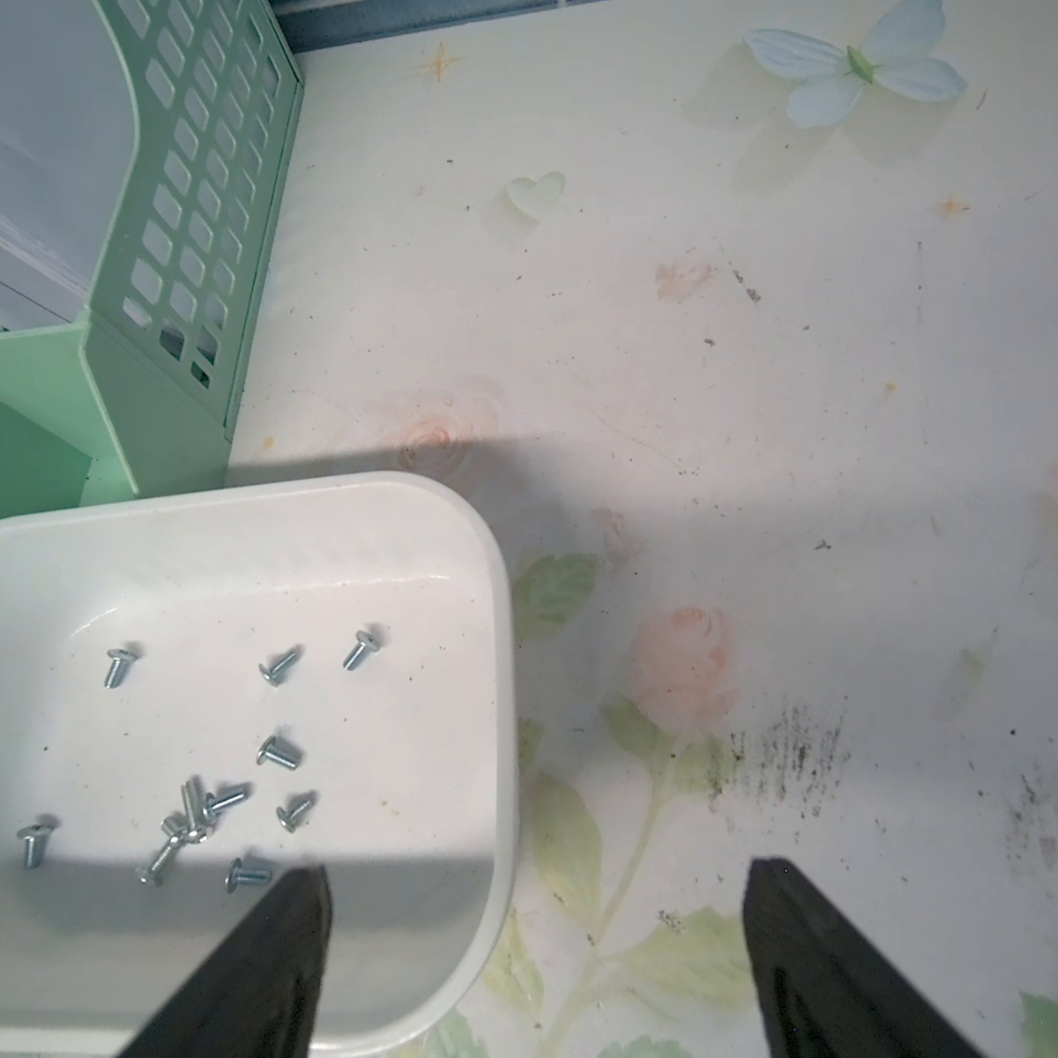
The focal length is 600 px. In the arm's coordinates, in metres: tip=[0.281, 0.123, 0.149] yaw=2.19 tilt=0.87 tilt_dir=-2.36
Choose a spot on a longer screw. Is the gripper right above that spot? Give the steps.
Longer screw: pixel (244, 875)
Going straight down, the gripper lands at: (588, 842)
Gap right in the picture ~ -0.137 m
Gap up in the picture ~ -0.014 m
Picture right, in the arm's axes = (cos(yaw), sin(yaw)) = (cos(2.19), sin(2.19)) = (-0.580, 0.814)
Picture up, in the arm's axes = (-sin(yaw), cos(yaw)) = (-0.814, -0.580)
Move = gap right * picture right + gap up * picture up = -0.137 * (-0.580, 0.814) + (-0.014) * (-0.814, -0.580) = (0.091, -0.103) m
Goal = tip + move = (0.281, 0.123) + (0.091, -0.103) = (0.372, 0.020) m
Length of the move = sqrt(0.091**2 + (-0.103)**2) = 0.137 m
Lined up (within 0.02 m)? 0.137 >= 0.02, so no
